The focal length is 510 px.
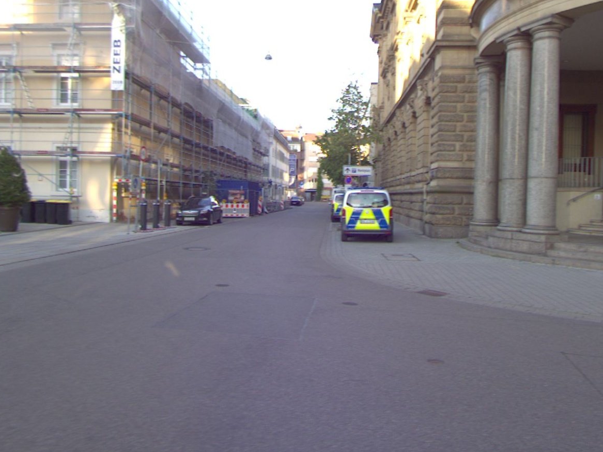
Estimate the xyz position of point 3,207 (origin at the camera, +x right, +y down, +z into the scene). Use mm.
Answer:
(-11243, -662, 18913)

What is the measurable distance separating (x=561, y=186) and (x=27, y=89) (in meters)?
24.7

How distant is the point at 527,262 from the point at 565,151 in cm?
1046

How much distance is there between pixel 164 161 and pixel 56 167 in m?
7.05

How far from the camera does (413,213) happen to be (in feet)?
81.4

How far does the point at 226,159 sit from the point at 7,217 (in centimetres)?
3706

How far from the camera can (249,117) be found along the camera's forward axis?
5899 cm

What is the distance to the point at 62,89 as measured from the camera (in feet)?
83.5

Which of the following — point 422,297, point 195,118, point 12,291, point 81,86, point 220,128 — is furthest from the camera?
point 220,128

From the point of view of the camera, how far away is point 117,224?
21.9 m

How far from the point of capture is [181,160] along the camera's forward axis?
128 feet

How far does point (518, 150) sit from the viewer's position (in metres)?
14.0

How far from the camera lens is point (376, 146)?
1838 inches

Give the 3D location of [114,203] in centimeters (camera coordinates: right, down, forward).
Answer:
(-978, -116, 2645)

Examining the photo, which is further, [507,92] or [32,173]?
[32,173]

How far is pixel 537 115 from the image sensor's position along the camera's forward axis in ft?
43.1

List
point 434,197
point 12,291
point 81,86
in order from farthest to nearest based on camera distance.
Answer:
point 81,86, point 434,197, point 12,291

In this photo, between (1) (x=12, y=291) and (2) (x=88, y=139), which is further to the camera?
(2) (x=88, y=139)

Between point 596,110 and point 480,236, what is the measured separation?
893cm

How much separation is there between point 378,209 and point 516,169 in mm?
5177

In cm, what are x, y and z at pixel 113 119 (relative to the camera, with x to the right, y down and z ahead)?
(-966, -531, 2577)

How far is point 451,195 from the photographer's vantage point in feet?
65.6

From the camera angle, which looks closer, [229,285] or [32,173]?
[229,285]
